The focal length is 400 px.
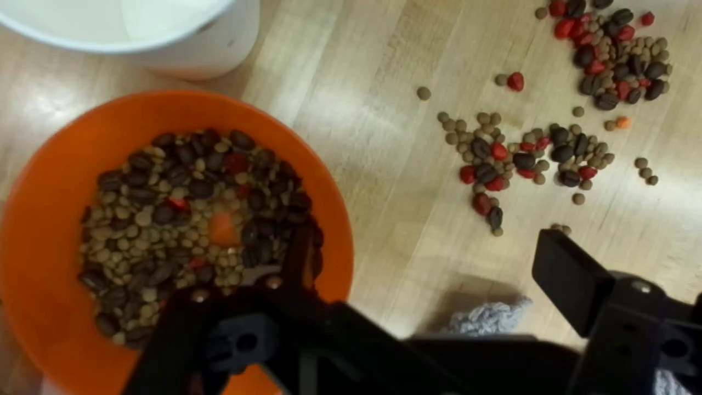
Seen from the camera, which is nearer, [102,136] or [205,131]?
[102,136]

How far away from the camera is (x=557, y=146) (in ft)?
0.669

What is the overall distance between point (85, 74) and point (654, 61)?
10.78 inches

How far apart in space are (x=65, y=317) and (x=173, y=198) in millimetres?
59

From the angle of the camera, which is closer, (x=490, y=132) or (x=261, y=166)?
(x=261, y=166)

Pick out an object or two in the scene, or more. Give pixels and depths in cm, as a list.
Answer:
- single orange bowl (49, 208): 14.7 cm

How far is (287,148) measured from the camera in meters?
0.158

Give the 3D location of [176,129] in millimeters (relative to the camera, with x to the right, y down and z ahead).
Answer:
(-73, -28, 168)

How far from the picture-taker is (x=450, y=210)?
0.660 ft

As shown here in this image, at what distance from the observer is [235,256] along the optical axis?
18.0 cm

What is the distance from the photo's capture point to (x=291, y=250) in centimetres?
13.4

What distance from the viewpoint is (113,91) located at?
17.6 cm

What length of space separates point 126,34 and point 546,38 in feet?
0.642

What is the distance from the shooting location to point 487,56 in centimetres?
19.7

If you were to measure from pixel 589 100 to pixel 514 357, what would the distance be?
16.9cm

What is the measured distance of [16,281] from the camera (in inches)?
5.46

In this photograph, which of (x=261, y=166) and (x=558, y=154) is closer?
(x=261, y=166)

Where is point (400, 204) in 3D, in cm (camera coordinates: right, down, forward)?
(2.4, 0.4, 19.7)
